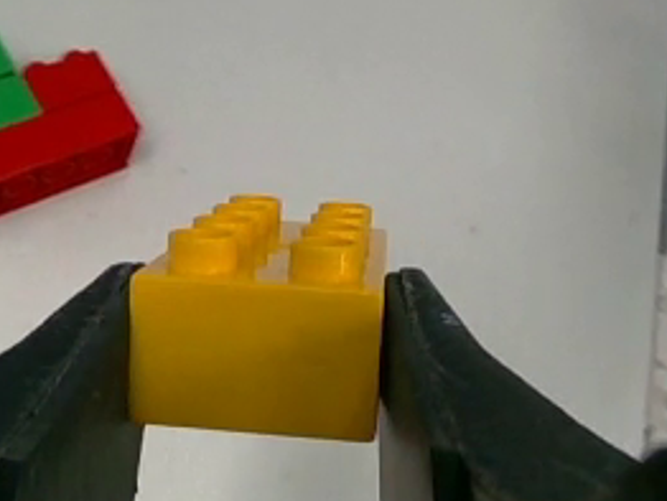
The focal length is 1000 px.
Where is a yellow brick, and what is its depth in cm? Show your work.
Pixel: (253, 336)
Opposite edges: (131, 303), (380, 324)
Size in pixels = √((380 − 131)² + (324 − 303)²) = 250 px
True size ≈ 3.0 cm
Depth = focal length × true size ÷ size in pixels = 1000 × 3.0 ÷ 250 = 12.0 cm
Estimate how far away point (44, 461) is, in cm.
9.0
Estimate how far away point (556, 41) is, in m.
0.51
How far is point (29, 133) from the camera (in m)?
0.36
